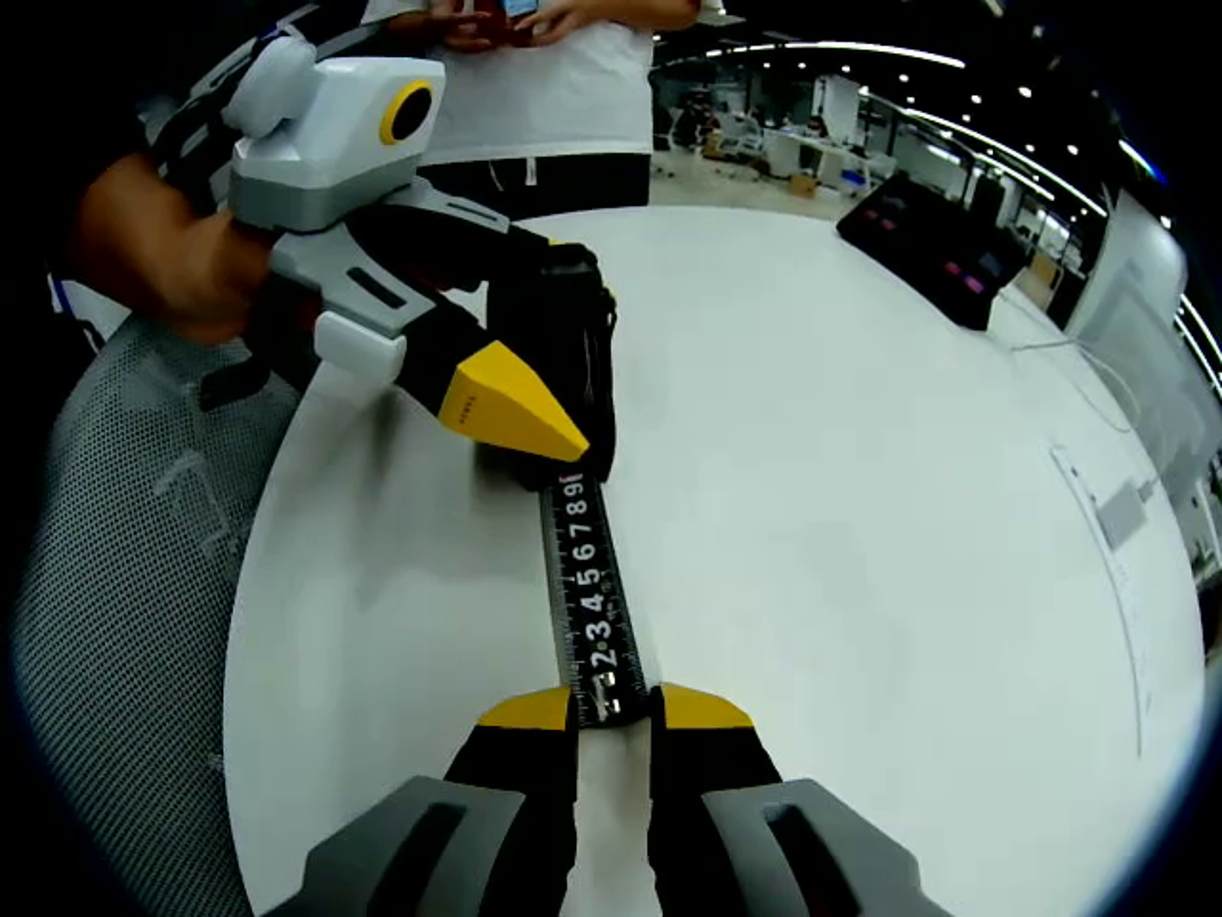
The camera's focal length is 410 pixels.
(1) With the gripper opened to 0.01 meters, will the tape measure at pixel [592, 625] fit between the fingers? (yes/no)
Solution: no
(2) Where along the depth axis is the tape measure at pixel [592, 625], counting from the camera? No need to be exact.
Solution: Roughly 12 centimeters.
